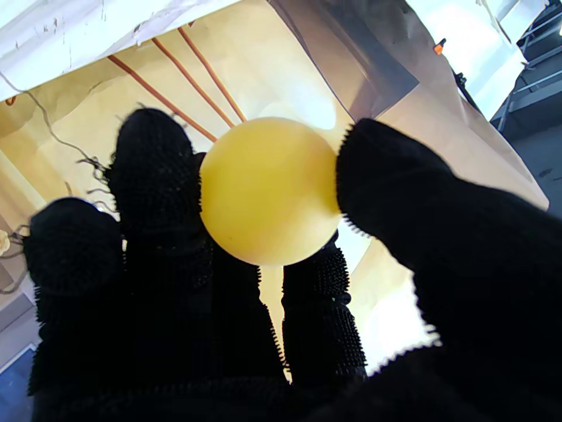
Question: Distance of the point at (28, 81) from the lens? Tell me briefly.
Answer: Roughly 37.6 cm from the viewpoint.

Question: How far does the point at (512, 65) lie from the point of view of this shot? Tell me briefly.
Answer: Somewhere near 245.2 cm.

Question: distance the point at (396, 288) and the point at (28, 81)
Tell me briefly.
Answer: Around 73.3 cm.

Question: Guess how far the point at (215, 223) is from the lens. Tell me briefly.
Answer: Around 9.4 cm.

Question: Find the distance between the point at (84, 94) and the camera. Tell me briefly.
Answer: Roughly 47.9 cm.

